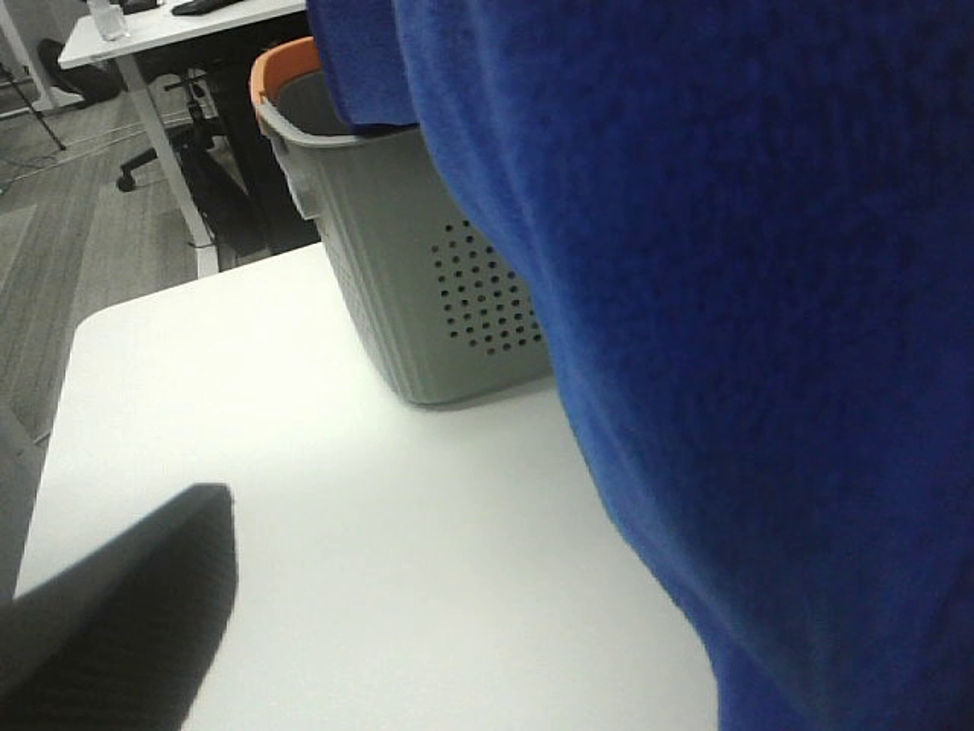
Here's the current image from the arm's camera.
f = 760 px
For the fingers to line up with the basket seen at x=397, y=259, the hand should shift 38 millimetres left.
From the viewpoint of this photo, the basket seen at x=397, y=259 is 370 millimetres away.
